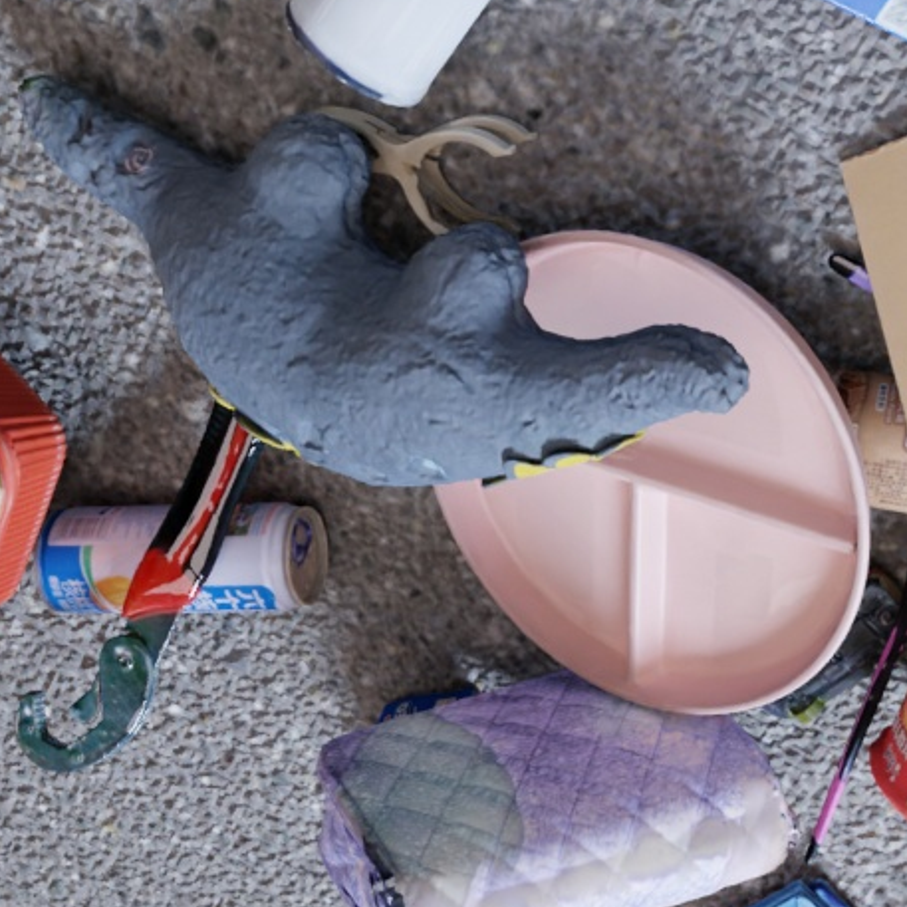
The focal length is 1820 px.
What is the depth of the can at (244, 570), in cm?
89.4
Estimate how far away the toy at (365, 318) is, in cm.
77.1
